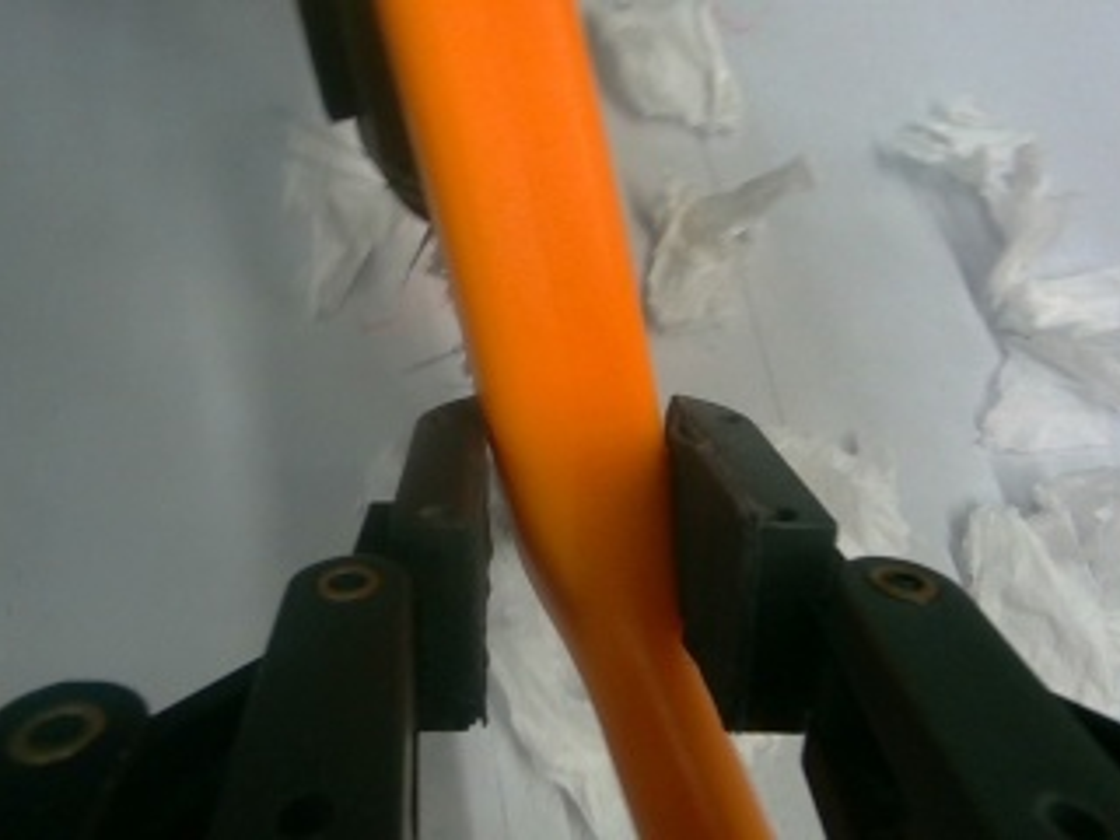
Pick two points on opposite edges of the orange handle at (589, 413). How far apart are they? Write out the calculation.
Actual span ≈ 2.1 cm
Endpoints: (494, 436), (657, 398)
Span in the image = √((657 - 494)² + (436 - 398)²) = 167 px
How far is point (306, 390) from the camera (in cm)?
18.5
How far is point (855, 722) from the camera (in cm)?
6.6
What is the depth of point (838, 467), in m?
0.20
